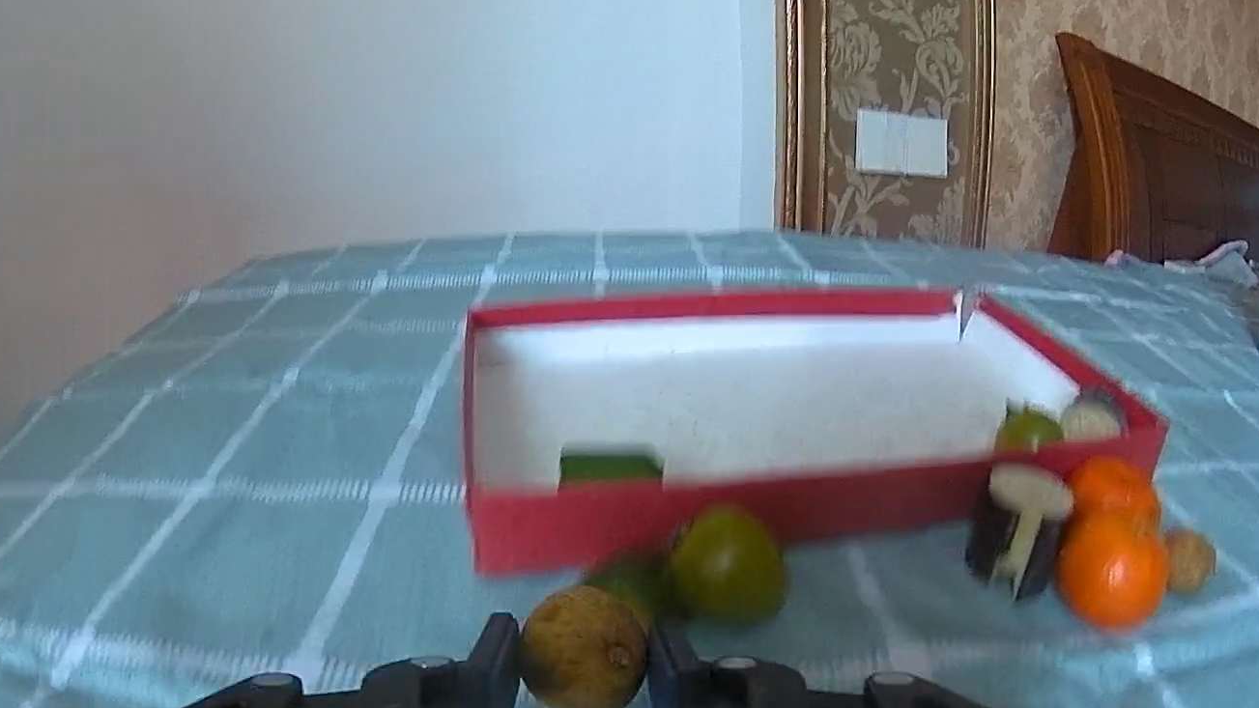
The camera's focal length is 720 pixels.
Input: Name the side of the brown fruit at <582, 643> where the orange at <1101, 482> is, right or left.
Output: Right.
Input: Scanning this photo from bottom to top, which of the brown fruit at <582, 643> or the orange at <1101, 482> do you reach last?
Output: The orange.
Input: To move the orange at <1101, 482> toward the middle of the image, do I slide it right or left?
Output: Left.
